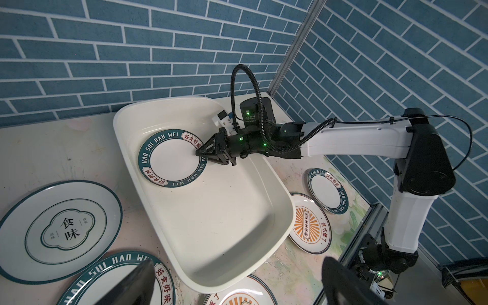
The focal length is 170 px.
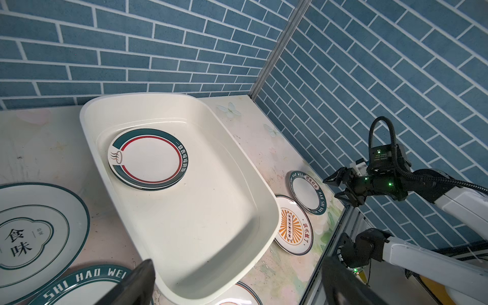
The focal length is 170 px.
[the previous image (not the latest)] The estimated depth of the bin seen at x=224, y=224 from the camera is 17.3 inches.
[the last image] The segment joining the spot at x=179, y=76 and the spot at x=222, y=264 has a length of 22.5 inches.
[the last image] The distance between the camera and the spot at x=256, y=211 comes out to 19.3 inches.
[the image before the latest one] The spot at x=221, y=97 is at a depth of 30.5 inches.
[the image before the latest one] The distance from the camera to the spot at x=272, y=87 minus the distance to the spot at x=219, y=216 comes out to 19.9 inches.
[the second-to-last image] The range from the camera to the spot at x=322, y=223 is 22.2 inches.
